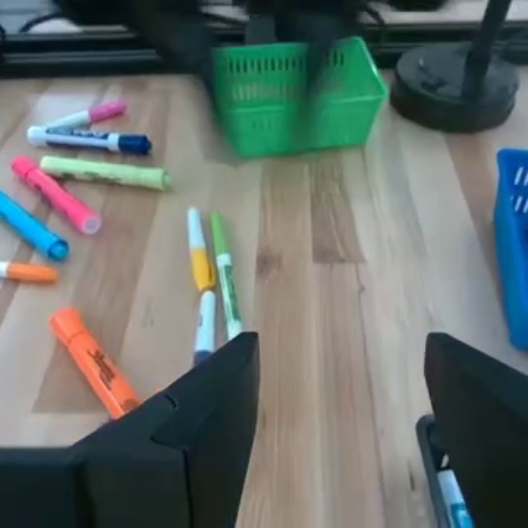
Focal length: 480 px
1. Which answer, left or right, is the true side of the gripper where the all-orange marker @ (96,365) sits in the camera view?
left
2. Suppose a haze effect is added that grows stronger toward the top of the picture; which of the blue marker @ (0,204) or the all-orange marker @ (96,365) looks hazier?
the blue marker
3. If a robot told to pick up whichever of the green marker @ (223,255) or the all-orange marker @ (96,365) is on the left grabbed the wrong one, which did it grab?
the green marker
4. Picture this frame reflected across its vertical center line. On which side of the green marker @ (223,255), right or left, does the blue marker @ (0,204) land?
right
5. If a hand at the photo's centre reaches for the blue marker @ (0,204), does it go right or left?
left
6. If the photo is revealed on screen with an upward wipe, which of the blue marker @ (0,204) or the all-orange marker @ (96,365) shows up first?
the all-orange marker
